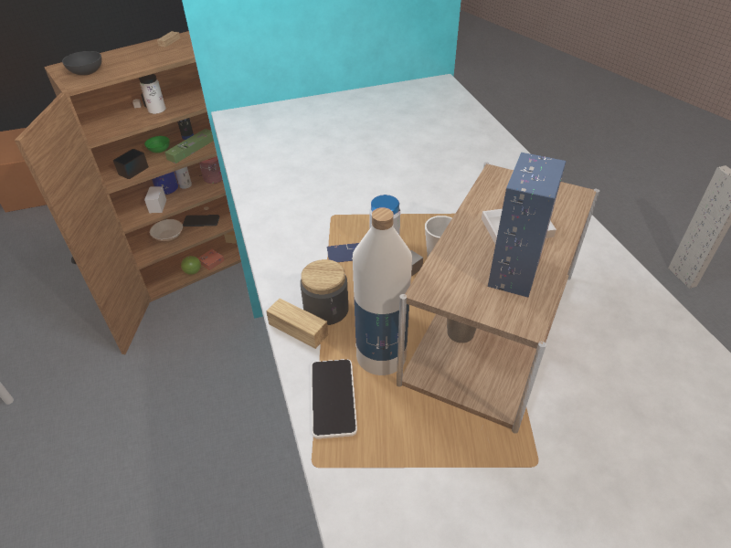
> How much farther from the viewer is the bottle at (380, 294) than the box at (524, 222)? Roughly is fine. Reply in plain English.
Approximately 11 cm.
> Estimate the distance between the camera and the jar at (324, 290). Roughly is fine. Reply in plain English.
Maybe 98 cm.
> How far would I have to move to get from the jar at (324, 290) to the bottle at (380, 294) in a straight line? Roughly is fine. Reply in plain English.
My estimate is 18 cm.
